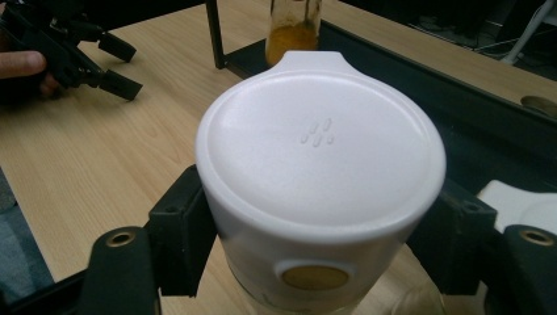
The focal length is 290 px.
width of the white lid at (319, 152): 0.06 m
